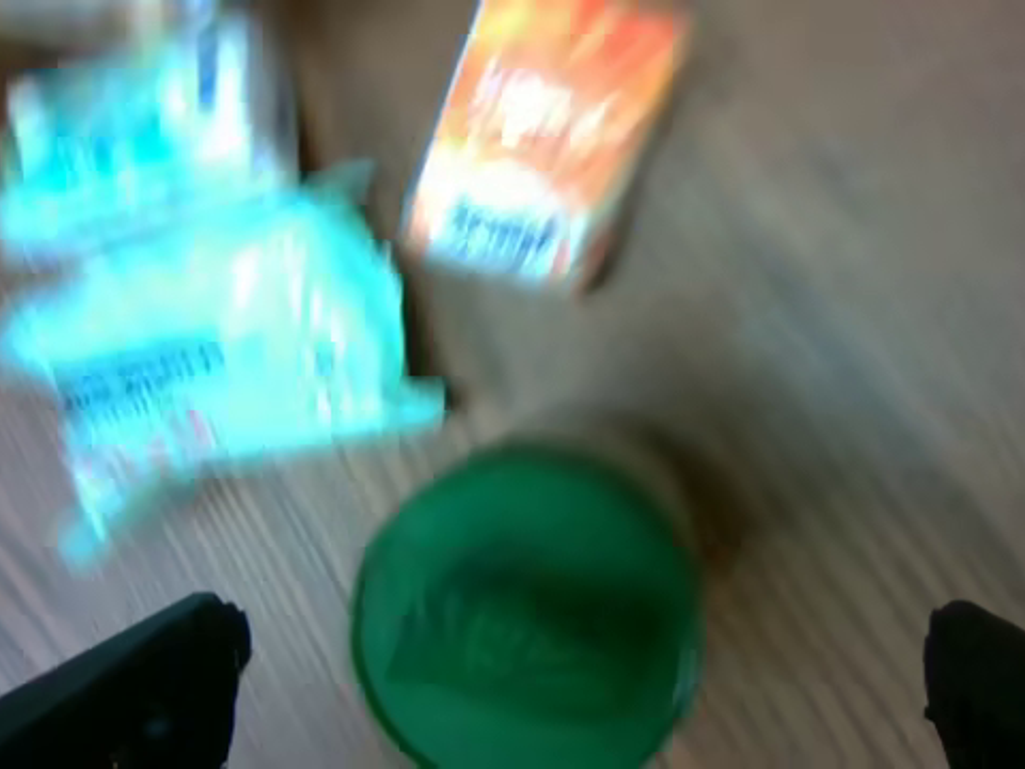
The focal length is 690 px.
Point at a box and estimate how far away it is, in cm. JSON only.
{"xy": [543, 131], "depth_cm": 17.2}
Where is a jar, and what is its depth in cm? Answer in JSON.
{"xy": [530, 609], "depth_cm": 12.3}
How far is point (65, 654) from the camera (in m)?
0.231
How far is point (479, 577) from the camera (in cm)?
12.4
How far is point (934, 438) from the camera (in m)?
0.194
